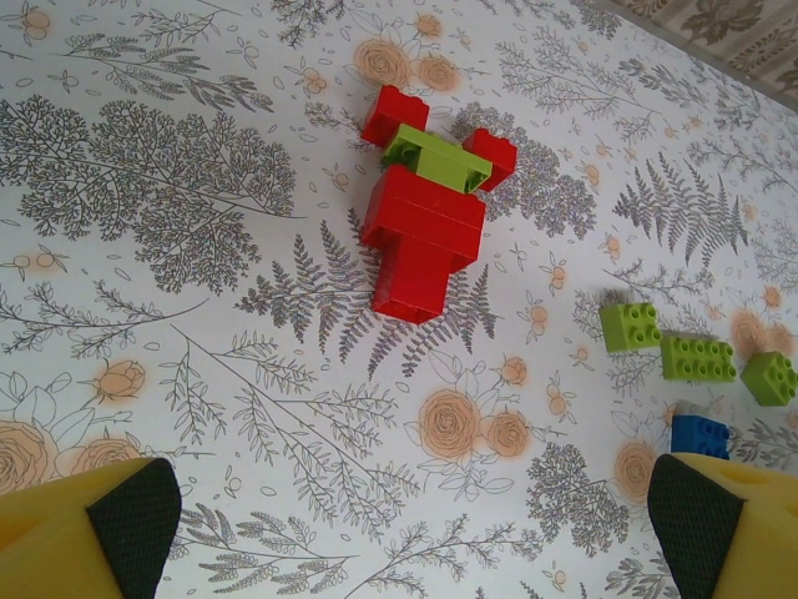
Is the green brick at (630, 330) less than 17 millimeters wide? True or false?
false
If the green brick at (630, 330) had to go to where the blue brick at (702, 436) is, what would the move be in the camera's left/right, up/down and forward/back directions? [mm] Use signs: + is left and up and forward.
-52, -74, +2
